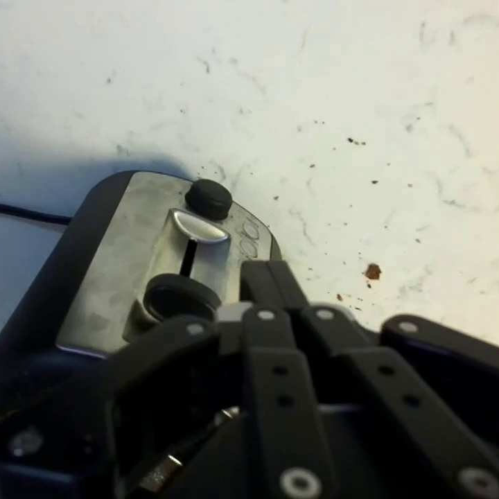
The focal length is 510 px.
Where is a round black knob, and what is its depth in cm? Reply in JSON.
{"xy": [210, 199], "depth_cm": 30.4}
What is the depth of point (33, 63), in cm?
32.6
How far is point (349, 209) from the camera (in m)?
0.345
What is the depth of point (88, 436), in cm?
8.7
